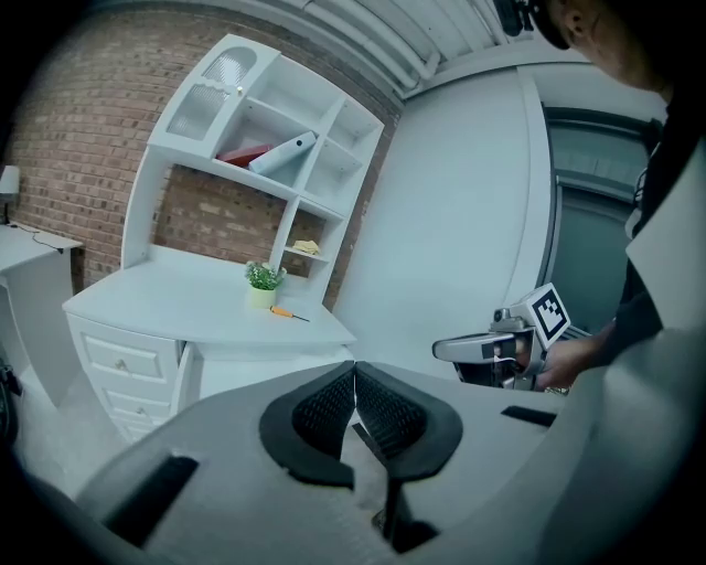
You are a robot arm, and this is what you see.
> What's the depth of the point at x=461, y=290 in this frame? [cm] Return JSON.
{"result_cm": 66.2}
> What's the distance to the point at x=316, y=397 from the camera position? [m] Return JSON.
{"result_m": 0.062}
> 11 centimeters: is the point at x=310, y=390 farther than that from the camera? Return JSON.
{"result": false}
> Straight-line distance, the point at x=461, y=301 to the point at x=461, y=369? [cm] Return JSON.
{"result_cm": 55.8}
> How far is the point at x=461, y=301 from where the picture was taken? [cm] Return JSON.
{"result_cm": 65.5}
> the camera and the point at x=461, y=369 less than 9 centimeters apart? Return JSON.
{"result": false}
